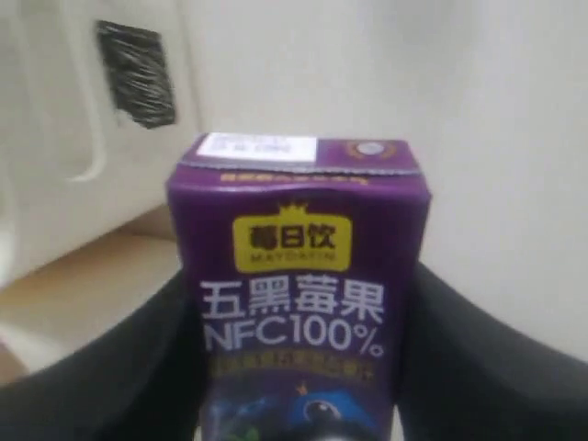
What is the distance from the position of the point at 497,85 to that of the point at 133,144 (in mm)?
190

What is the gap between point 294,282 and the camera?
0.09 metres

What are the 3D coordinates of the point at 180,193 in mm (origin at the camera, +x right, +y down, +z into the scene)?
(-21, -1, 84)

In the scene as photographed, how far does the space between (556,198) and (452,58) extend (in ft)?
0.29

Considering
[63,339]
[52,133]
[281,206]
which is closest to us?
[281,206]

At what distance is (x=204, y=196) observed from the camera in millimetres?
84

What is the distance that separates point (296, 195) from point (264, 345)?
0.089 ft

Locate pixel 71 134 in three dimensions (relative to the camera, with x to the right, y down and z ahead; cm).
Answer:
(-9.9, -2.9, 20.5)

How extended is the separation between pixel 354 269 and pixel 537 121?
178mm

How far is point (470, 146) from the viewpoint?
0.24 meters

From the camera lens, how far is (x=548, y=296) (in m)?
0.24

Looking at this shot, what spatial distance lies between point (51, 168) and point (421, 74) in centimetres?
18.3

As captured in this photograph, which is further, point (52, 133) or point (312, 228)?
point (52, 133)

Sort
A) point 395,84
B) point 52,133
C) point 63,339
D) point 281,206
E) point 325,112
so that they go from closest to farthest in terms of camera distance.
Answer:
point 281,206, point 52,133, point 63,339, point 395,84, point 325,112

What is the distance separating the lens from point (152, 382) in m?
0.07

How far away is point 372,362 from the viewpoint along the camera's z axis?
0.07m

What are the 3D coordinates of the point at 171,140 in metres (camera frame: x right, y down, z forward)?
(-0.074, -0.037, 0.277)

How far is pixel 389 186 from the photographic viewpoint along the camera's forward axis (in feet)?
0.28

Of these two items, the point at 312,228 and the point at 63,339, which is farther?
the point at 63,339

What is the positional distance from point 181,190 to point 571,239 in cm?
21.8

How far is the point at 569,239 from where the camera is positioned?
0.755 ft

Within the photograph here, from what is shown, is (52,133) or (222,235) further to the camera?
(52,133)

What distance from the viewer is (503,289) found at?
0.25m
